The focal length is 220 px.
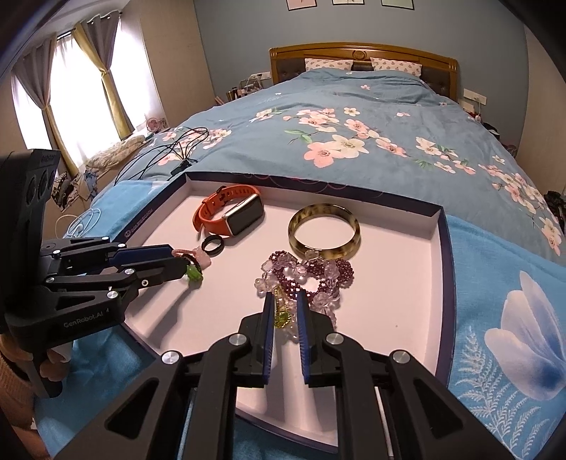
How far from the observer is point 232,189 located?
0.766ft

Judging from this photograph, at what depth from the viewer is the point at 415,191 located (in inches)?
12.55

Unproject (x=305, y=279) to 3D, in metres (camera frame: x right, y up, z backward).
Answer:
(0.015, -0.024, -0.152)

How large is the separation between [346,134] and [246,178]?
36.6cm

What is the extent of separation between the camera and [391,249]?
0.543 ft

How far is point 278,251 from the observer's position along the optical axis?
17.2 centimetres

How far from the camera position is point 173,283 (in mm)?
174

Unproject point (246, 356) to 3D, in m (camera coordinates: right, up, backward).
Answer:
(-0.014, -0.041, -0.073)

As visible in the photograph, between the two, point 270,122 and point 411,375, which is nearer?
point 411,375

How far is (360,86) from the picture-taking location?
115.6 cm

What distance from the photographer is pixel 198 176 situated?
25.3 centimetres

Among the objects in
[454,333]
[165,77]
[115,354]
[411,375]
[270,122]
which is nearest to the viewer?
[411,375]

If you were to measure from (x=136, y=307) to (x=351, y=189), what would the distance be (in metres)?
0.223

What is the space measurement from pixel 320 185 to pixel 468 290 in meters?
0.162

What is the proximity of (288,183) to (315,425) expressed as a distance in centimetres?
19.9

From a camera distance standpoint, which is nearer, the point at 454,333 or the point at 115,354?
the point at 454,333

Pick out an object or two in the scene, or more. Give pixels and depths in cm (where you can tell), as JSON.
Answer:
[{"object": "green-charm bracelet", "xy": [193, 272]}, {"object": "gold charm", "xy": [281, 318], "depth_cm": 13.2}]

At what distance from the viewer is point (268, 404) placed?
0.339ft
